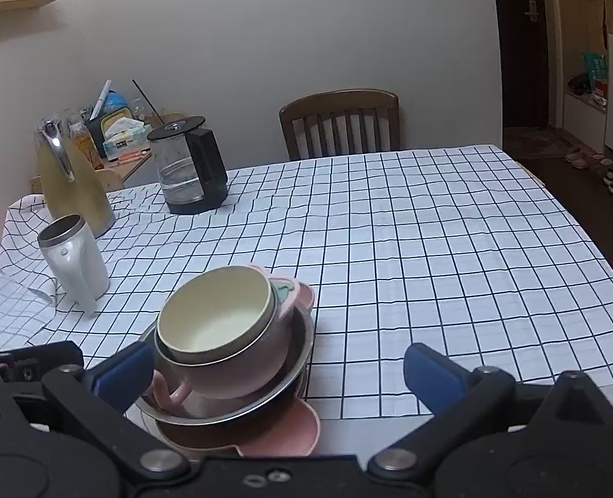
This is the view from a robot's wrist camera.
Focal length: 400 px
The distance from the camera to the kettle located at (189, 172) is 75.6 cm.
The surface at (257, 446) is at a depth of 30.3 cm.
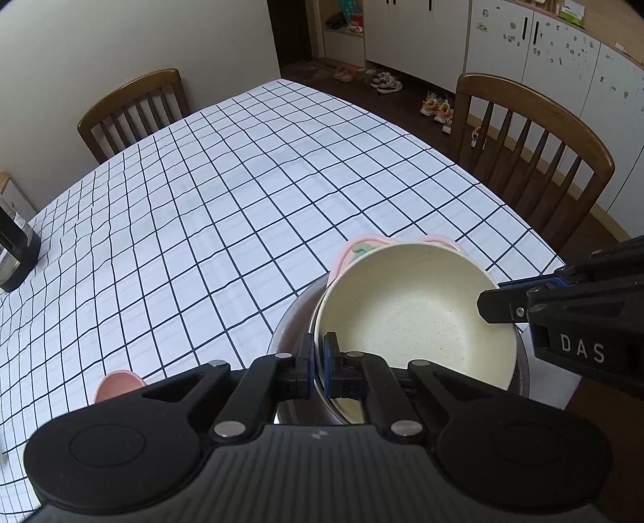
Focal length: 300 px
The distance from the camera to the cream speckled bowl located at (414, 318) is 18.7 cm.
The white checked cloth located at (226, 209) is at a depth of 36.3 cm.
